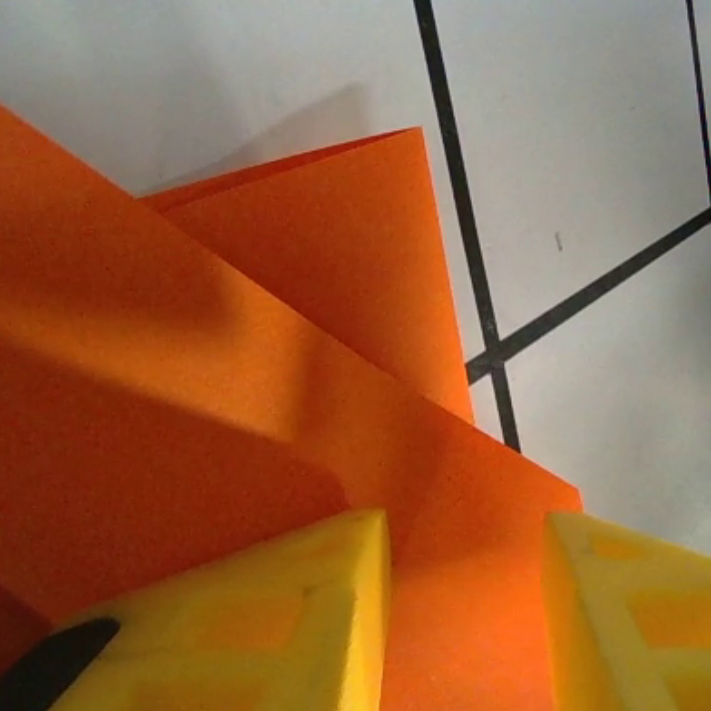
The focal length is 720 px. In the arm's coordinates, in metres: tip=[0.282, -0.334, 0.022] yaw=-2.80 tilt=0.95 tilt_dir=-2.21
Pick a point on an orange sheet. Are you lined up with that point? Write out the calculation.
Orange sheet: at (104, 412)
Spot straight below the gripper: (457, 545)
Error right in the image ≈ -0.041 m
Error up in the image ≈ 0.021 m
Image right, in the arm's axes = (cos(yaw), sin(yaw)) = (cos(-2.80), sin(-2.80)) = (-0.942, -0.335)
Image up, in the arm's axes = (-sin(yaw), cos(yaw)) = (0.335, -0.942)
Move = error right × image right + error up × image up = -0.041 × (-0.942, -0.335) + 0.021 × (0.335, -0.942) = (0.046, -0.006) m
New position = tip + move = (0.282, -0.334) + (0.046, -0.006) = (0.328, -0.340) m
Distance to move = √(0.046² + (-0.006)²) = 0.046 m
Lined up (within 0.02 m)? 0.046 ≥ 0.02, so no
